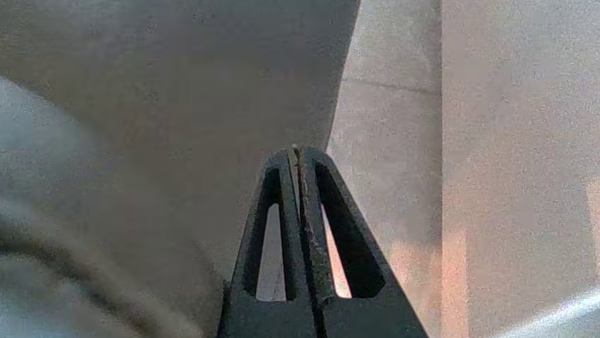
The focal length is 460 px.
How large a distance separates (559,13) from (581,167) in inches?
8.52

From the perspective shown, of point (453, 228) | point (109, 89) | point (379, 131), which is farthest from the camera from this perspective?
point (379, 131)

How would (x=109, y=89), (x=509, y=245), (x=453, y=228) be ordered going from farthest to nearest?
(x=453, y=228) > (x=509, y=245) > (x=109, y=89)

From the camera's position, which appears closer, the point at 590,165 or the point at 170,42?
the point at 170,42

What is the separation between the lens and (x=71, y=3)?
0.326m

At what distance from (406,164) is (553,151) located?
449mm

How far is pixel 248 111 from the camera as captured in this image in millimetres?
299

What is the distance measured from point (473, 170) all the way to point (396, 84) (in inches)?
14.65

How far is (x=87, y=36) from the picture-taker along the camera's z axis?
314 millimetres

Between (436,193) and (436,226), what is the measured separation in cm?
7.1

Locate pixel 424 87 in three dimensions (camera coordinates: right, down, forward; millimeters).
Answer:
(275, -181, 1050)

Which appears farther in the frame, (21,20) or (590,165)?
(590,165)

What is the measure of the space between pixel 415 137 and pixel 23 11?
795mm

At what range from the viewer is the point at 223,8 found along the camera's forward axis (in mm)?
334

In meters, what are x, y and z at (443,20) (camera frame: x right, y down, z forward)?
(0.348, -0.362, 1.156)

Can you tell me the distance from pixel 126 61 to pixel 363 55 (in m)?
0.855

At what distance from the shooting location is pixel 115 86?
0.977ft

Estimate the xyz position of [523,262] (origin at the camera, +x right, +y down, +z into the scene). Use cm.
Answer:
(24.0, 10.1, 51.0)

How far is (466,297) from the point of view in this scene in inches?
25.48

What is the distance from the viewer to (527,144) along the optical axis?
1.849 feet

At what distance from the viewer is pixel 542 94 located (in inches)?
21.79

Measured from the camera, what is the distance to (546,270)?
46.0 centimetres

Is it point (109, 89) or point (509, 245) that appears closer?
point (109, 89)
